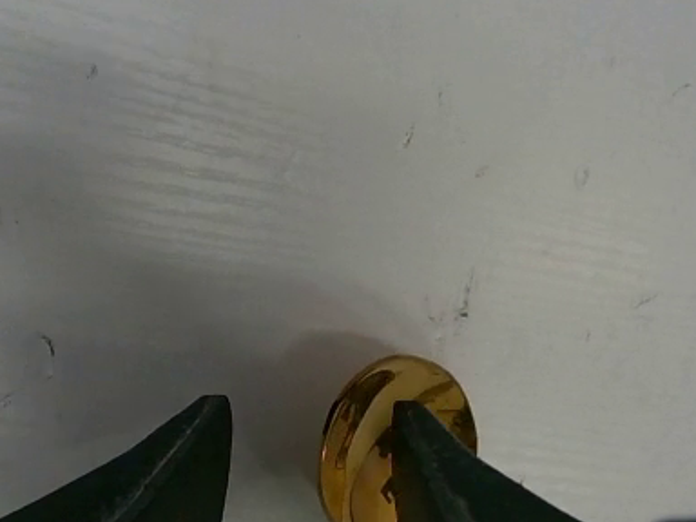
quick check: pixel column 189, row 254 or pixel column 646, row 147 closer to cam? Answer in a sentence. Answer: It's pixel column 189, row 254.
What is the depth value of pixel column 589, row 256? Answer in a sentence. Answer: It's roughly 19.3 centimeters from the lens.
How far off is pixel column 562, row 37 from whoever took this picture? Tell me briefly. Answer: Roughly 18.2 centimeters from the viewpoint.
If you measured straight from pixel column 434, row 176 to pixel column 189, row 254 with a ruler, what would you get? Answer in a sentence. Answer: It's about 6.1 centimeters.
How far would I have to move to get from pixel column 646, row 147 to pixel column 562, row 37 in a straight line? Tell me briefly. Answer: About 4.0 centimeters apart.
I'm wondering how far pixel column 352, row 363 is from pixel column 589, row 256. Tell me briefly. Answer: Straight line: 7.3 centimeters.
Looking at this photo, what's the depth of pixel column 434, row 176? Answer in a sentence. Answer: The depth is 17.2 centimeters.
